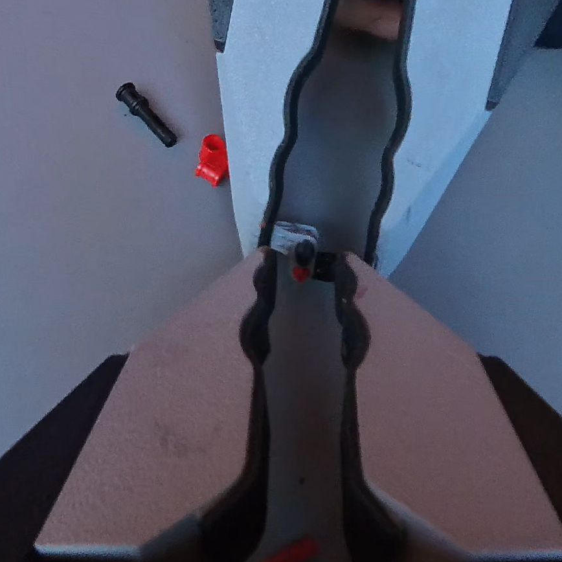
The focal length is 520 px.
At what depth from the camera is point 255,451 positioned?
0.248ft

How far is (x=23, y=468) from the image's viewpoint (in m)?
0.075

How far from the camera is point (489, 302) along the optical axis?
0.663 ft

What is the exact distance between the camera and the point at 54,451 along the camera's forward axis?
77mm

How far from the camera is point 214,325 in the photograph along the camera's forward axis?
103mm
